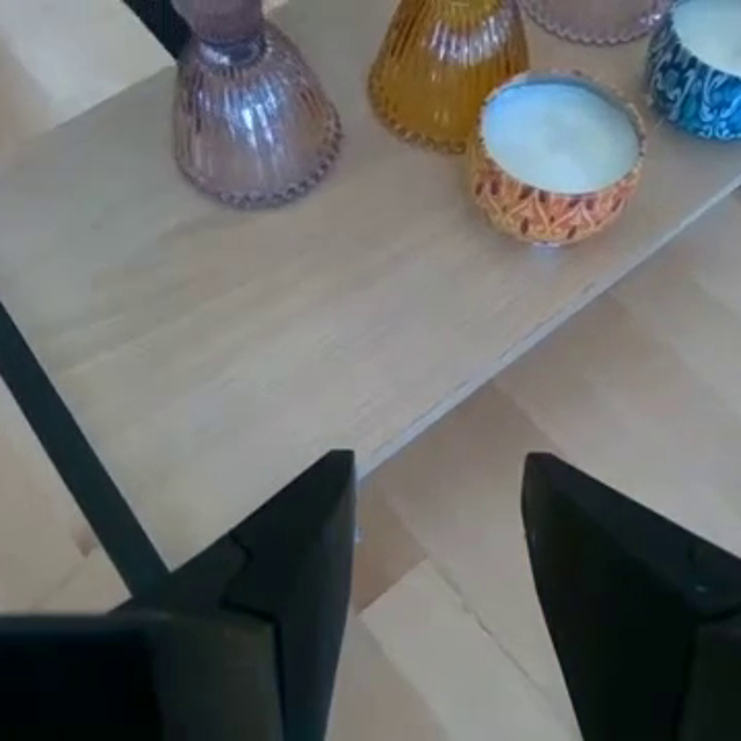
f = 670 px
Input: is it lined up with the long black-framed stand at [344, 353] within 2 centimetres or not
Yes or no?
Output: no
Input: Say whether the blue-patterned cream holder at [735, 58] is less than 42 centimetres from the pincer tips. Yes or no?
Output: yes
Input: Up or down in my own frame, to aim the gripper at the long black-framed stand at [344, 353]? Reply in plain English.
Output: In the gripper's own frame, the vertical direction toward the long black-framed stand at [344, 353] is down.
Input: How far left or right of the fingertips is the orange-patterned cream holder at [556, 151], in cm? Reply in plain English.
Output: Roughly 4.8 centimetres right for the orange-patterned cream holder at [556, 151].
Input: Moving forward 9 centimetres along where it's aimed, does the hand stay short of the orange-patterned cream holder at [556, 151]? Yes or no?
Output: yes
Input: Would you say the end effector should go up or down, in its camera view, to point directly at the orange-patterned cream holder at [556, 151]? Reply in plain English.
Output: Up, toward the orange-patterned cream holder at [556, 151].
